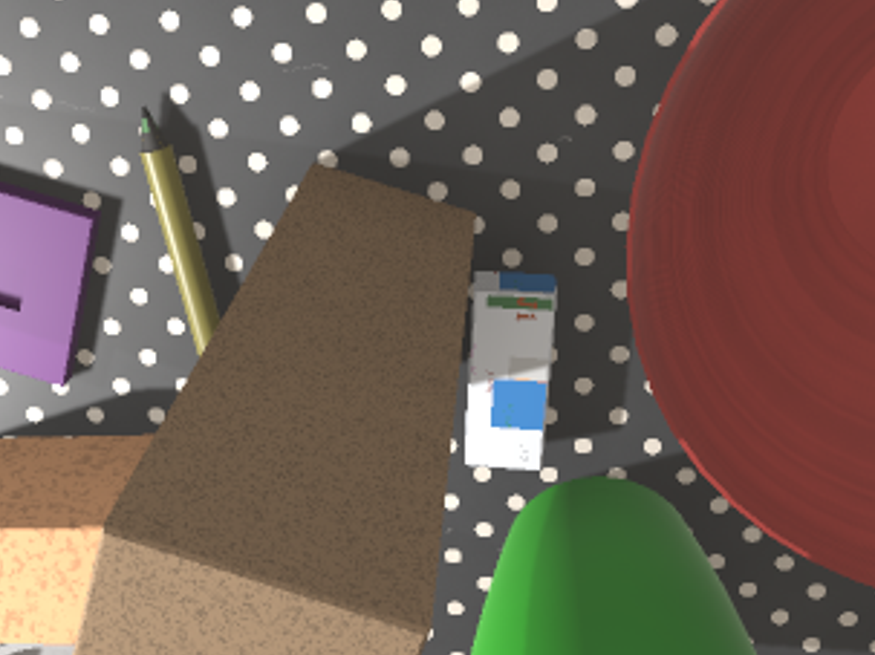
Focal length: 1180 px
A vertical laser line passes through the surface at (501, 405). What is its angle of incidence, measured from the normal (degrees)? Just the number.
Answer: 0
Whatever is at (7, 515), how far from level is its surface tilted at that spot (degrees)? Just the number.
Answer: 89
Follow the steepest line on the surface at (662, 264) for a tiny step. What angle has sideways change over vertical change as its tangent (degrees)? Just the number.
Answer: 32
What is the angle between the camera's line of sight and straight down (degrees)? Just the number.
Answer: 24
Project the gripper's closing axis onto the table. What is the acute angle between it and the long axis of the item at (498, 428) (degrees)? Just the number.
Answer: 89
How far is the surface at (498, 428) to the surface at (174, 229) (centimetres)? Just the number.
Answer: 12.6
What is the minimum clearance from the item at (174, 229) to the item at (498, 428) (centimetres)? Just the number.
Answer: 8.1
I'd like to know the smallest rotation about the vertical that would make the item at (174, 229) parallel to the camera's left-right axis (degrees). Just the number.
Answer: 79
